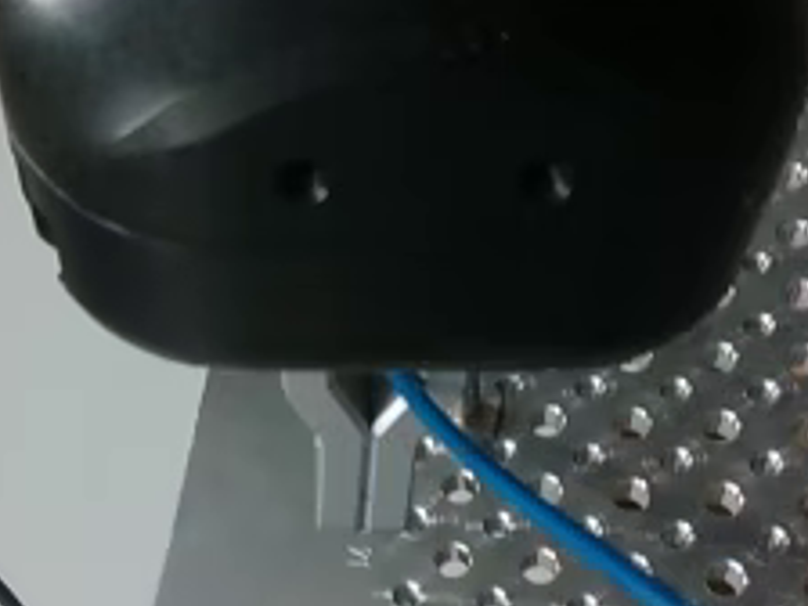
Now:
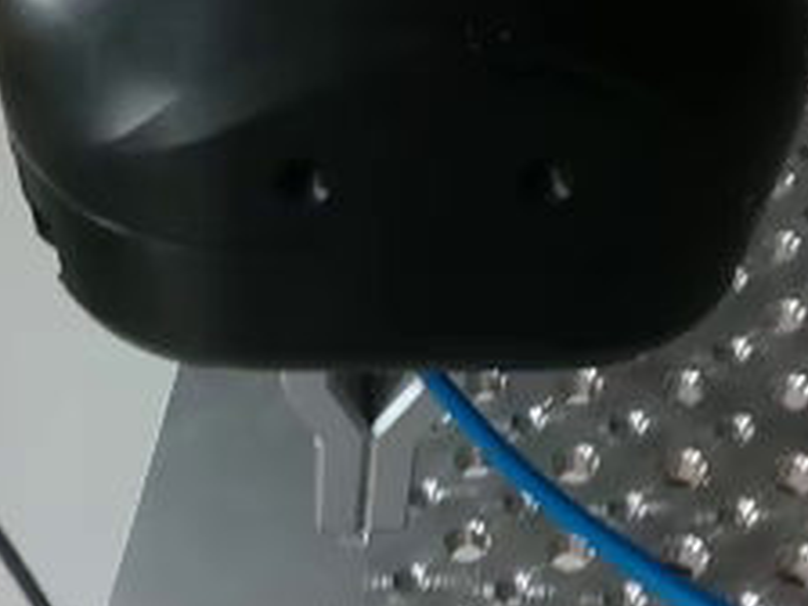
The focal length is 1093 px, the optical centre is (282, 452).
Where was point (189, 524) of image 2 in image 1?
[215, 545]
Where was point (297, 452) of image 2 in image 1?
[306, 479]
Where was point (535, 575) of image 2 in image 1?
[511, 587]
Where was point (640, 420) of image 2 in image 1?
[598, 448]
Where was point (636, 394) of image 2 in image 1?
[595, 425]
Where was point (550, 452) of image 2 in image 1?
[522, 478]
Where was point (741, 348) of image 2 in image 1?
[684, 382]
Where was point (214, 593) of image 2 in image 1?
out of view
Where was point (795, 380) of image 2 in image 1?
[729, 412]
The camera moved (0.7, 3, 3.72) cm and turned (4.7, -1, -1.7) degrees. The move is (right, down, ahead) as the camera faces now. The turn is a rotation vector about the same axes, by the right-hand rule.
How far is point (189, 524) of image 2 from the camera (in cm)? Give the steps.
In image 1: (215, 545)
Lens distortion: small
With the camera's turn undone = (215, 545) rotated by (-4.7, 1, 1.7) degrees = (229, 634)
Disparity in y = 634 - 524 = 110 px
Pixels from centre = 634 - 452 = 182 px
Depth = (focal length * move down - pixels from centre * move ahead) / disparity = (1093 * 3 - 182 * 3.72) / 110 = (3279 - 677.04) / 110 = 2601.96 / 110 = 23.7 cm
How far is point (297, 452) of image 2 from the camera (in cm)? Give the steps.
In image 1: (306, 479)
Lens distortion: small
With the camera's turn undone = (306, 479) rotated by (-4.7, 1, 1.7) degrees = (323, 570)
Disparity in y = 570 - 452 = 118 px
Pixels from centre = 570 - 452 = 118 px
Depth = (focal length * move down - pixels from centre * move ahead) / disparity = (1093 * 3 - 118 * 3.72) / 118 = (3279 - 438.96) / 118 = 2840.04 / 118 = 24.1 cm
